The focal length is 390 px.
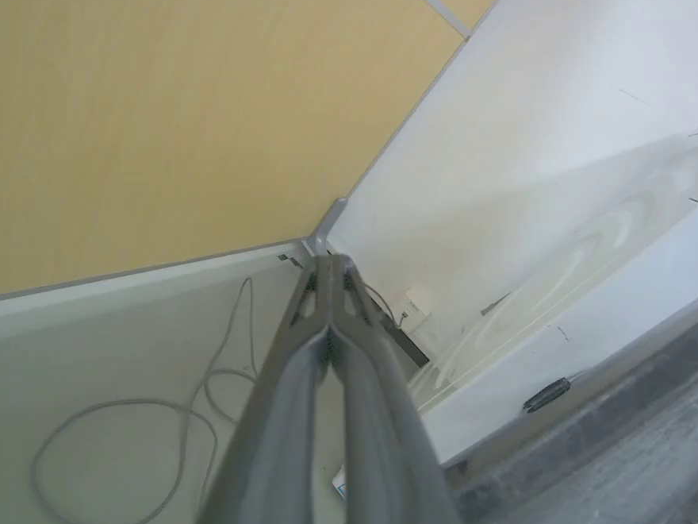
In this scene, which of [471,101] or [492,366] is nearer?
[492,366]

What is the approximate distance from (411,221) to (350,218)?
0.205 meters

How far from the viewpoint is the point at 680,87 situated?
73.3 cm

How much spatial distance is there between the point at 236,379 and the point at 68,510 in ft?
1.116

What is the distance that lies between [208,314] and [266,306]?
0.160m

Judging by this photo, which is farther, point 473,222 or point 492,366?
point 473,222

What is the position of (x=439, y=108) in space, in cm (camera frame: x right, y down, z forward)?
(23.4, -40.2, 99.8)

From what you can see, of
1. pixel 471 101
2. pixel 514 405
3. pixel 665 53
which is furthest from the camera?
pixel 471 101

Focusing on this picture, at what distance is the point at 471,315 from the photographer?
1.061 metres

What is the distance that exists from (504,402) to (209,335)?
1.958 feet

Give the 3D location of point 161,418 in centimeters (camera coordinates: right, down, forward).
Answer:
(-32.4, 27.1, 66.3)

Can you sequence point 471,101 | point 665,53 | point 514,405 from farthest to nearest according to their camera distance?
point 471,101, point 665,53, point 514,405

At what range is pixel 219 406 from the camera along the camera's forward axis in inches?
29.09

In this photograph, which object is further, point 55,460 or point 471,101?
point 471,101

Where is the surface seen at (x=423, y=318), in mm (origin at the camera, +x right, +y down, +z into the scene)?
(214, 165, 1141)

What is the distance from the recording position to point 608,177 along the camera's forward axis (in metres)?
0.830

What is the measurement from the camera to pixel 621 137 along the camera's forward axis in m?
0.803

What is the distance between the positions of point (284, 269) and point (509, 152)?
0.676 meters

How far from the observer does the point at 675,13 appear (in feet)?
2.329

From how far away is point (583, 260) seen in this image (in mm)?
606

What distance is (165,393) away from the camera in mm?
696

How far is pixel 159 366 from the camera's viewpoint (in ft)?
2.380

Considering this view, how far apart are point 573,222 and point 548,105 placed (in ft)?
0.895
